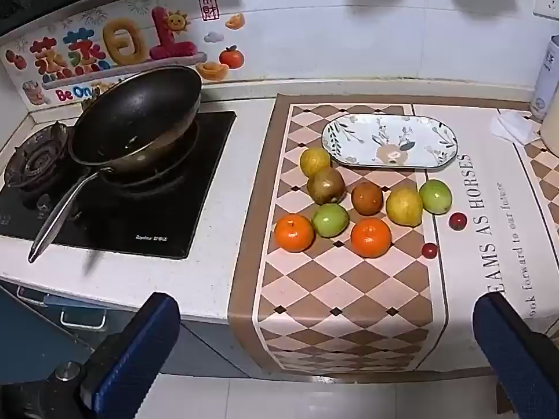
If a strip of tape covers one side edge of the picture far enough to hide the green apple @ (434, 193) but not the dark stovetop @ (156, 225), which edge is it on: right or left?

right

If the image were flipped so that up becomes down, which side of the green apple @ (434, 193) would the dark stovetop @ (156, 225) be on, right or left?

left

